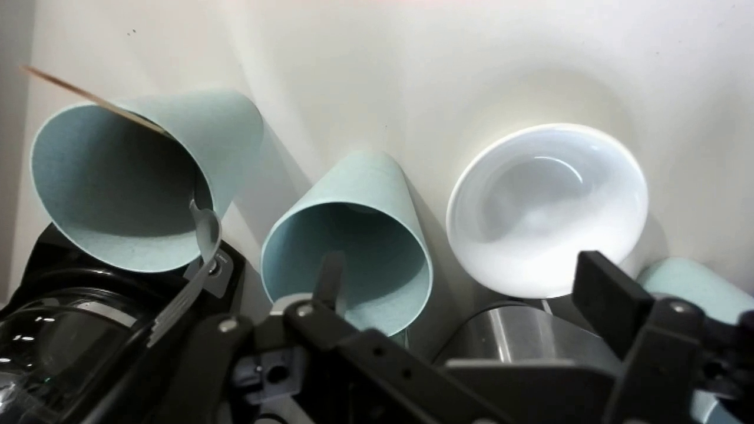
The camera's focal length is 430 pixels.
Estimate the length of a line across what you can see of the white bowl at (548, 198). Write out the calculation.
Physical size ≈ 13.4 cm
Edges: (459, 262), (632, 156)
Apparent size = √((632 - 459)² + (262 - 156)²) = 203 px
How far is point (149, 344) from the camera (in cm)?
16.3
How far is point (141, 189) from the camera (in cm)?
26.5
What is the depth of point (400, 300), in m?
0.229
